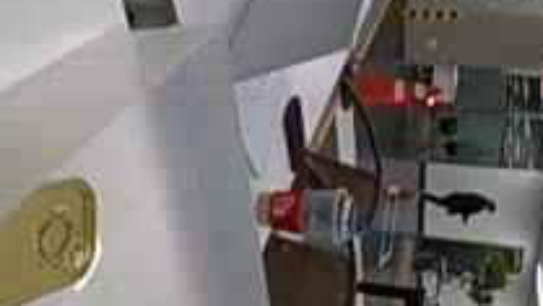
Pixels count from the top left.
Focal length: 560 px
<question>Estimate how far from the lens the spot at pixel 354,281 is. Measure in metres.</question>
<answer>~1.73 m</answer>
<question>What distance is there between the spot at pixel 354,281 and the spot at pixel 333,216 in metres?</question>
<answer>~0.85 m</answer>
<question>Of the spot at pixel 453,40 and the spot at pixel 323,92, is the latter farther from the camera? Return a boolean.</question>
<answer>false</answer>
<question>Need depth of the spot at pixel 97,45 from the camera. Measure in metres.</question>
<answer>~0.38 m</answer>
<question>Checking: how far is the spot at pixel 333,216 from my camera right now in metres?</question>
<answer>~0.95 m</answer>
